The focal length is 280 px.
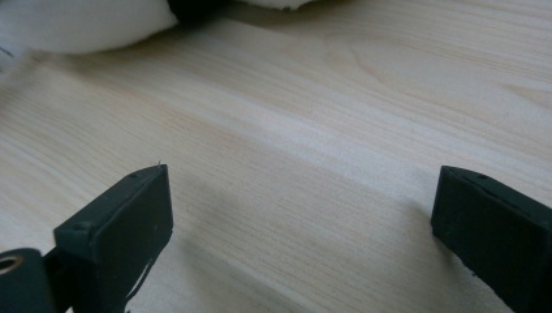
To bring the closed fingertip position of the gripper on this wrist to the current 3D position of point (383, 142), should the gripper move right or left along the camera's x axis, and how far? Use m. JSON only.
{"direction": "right", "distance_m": 0.035}

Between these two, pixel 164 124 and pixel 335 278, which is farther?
pixel 164 124

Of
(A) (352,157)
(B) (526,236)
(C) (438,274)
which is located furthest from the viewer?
(A) (352,157)

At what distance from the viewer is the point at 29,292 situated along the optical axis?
4.6cm

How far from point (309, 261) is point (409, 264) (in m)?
0.033

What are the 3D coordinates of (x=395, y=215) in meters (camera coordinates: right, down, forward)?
(0.043, 0.021, 0.101)

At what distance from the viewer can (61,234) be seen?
5.4cm

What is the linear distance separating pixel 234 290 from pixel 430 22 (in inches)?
6.09

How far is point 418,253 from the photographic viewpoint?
0.095m

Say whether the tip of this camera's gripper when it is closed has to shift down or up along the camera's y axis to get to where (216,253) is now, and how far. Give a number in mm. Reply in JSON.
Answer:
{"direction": "down", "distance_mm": 28}

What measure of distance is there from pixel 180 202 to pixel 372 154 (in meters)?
0.078

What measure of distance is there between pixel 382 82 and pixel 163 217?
0.107m

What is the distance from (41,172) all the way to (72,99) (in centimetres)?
4.0

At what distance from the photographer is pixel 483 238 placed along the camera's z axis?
68mm

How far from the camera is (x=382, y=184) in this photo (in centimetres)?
10.7

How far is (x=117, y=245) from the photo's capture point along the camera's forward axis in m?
0.061

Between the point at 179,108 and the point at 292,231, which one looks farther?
the point at 179,108

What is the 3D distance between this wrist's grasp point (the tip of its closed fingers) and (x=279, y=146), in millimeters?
14

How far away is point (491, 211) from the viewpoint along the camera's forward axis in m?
0.065

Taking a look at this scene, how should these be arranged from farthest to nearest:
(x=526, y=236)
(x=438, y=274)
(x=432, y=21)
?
(x=432, y=21) > (x=438, y=274) > (x=526, y=236)

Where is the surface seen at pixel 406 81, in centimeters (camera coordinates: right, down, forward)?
(6.0, -3.4, 12.8)

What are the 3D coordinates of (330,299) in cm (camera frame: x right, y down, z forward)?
(1.8, 4.6, 9.1)

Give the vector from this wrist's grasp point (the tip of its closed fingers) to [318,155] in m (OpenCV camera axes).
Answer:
(0.008, -0.007, 0.002)

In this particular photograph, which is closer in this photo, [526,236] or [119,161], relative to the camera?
[526,236]

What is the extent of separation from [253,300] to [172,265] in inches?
1.23

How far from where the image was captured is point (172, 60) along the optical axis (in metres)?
0.148

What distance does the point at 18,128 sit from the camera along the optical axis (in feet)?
0.445
